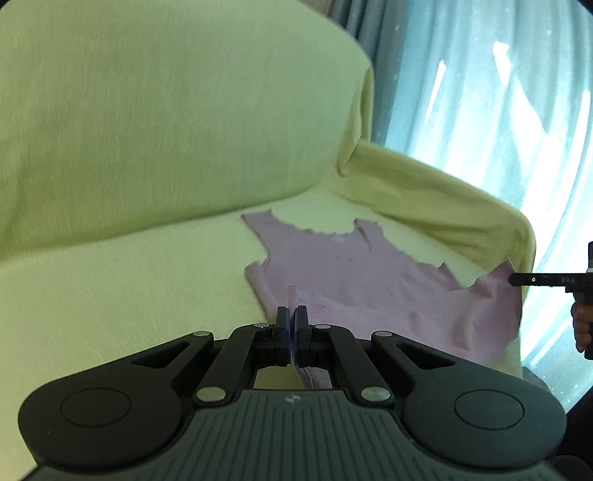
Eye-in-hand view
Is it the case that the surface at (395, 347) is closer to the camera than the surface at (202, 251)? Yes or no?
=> yes
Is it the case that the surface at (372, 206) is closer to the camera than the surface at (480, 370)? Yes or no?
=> no
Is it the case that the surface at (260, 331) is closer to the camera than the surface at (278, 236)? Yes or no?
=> yes
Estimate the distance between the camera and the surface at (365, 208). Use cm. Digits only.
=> 71.2
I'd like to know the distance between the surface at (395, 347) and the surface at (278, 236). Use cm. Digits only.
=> 36.2
